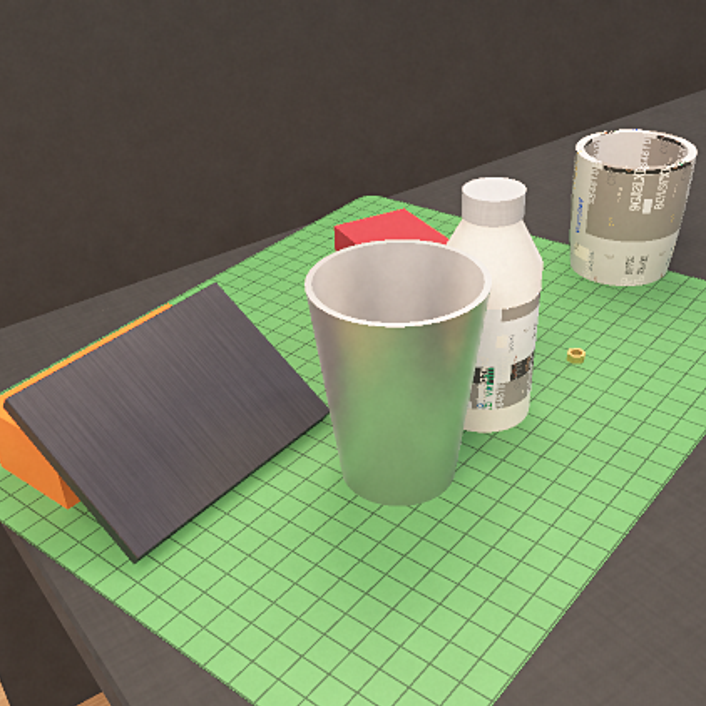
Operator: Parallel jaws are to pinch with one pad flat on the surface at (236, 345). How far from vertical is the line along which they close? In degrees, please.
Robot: 35
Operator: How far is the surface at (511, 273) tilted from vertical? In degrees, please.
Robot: 28
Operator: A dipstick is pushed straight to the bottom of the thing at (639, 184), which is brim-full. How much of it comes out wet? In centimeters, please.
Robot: 7.6
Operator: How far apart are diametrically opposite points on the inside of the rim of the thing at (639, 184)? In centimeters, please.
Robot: 6.4
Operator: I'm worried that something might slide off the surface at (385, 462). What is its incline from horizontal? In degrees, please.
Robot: 83
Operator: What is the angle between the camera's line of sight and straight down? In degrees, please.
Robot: 58
